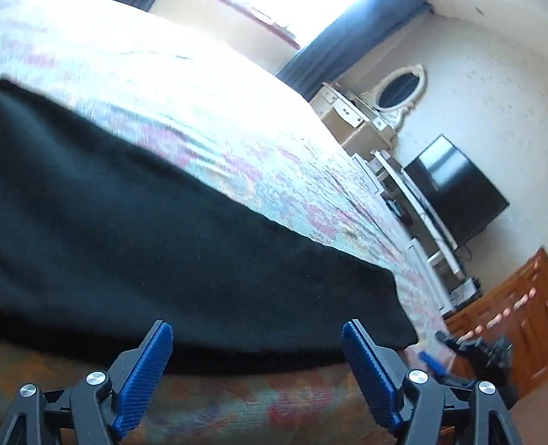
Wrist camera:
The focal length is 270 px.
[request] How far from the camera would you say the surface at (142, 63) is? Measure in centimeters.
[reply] 44.1 cm
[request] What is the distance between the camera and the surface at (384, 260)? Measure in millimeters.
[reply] 566 mm
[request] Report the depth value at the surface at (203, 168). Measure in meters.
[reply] 0.316 m
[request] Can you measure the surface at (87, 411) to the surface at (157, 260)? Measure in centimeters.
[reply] 12.2 cm
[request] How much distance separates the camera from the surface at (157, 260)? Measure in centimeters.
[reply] 16.0 cm
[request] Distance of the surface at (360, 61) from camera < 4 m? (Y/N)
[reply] Y
